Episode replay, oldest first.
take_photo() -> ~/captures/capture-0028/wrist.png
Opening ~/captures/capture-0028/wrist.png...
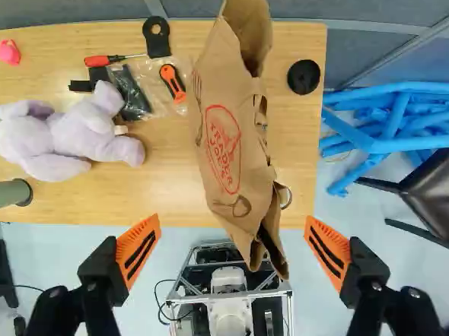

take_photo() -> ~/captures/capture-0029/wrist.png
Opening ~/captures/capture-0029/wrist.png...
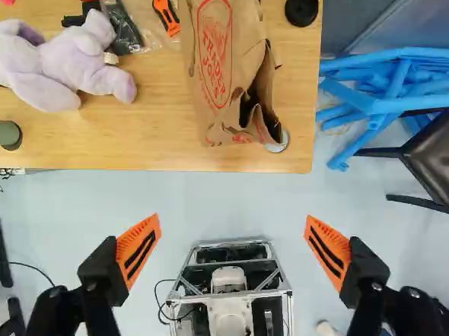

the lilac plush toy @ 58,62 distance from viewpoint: 44.1 cm.
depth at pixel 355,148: 110.1 cm.
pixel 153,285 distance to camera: 136.2 cm.
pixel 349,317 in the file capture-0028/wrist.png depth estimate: 129.5 cm.
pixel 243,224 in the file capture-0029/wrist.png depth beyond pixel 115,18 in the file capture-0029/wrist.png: 76.6 cm.
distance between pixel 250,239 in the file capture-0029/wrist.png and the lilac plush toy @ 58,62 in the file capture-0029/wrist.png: 129.3 cm.
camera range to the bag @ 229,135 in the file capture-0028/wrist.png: 34.6 cm.
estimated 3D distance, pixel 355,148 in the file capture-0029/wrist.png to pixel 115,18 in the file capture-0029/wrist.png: 128.7 cm.
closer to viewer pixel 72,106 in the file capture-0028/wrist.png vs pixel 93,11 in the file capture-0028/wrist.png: Pixel 72,106 in the file capture-0028/wrist.png.
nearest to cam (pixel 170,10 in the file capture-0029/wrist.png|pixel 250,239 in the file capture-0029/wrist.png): Pixel 170,10 in the file capture-0029/wrist.png.
